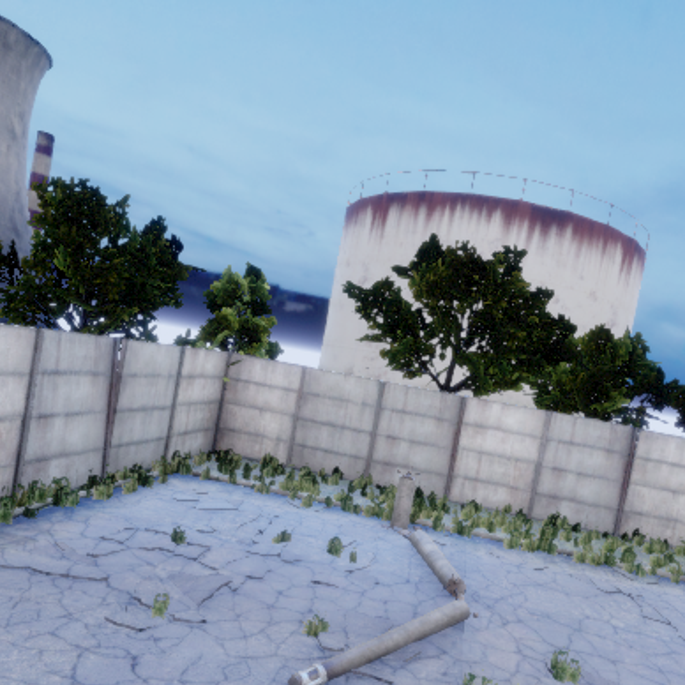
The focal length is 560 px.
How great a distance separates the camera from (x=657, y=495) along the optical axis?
17387mm

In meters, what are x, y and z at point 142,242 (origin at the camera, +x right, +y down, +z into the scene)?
(-6.55, -3.18, 20.06)

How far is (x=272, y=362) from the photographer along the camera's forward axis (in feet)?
68.4

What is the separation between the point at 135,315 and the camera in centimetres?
2065

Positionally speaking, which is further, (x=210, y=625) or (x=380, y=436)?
(x=380, y=436)

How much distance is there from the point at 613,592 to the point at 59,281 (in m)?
19.7

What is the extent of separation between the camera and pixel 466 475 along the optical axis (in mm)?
18967

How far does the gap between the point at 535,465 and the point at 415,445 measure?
4175 mm

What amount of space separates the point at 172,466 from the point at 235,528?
4910 millimetres

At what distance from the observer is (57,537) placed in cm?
1095

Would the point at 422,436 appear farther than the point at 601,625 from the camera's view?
Yes

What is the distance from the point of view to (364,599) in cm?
998

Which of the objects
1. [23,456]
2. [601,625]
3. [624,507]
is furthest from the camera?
[624,507]

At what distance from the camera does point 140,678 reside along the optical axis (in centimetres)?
682

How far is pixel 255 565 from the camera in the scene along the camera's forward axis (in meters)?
10.8

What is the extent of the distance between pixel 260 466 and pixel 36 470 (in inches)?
283

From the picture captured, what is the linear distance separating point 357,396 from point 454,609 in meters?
11.0

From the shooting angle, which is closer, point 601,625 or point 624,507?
point 601,625

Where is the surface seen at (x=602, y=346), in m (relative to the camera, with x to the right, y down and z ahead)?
(12.12, 0.30, 25.09)

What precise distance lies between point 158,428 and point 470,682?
12.7 m

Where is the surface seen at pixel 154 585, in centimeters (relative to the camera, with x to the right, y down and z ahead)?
(-306, 406, 938)

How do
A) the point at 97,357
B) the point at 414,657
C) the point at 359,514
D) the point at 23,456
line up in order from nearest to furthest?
the point at 414,657 < the point at 23,456 < the point at 97,357 < the point at 359,514

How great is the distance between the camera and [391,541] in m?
13.7
